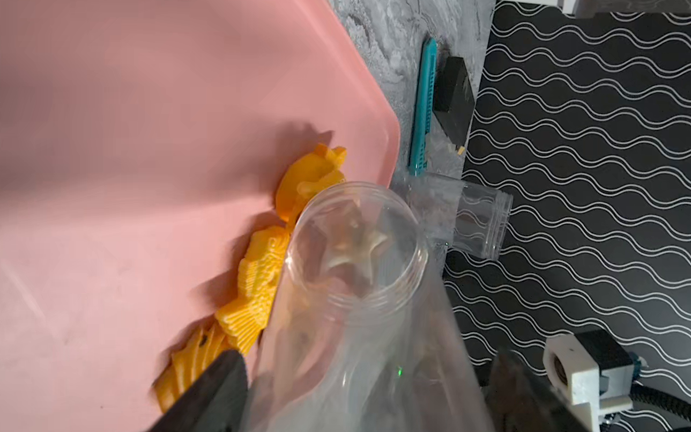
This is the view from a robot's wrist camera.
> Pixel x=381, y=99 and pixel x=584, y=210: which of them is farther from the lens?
pixel x=584, y=210
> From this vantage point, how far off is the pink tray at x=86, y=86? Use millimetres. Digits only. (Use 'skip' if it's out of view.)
113
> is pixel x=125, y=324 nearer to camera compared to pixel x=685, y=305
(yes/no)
yes
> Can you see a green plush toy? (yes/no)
no
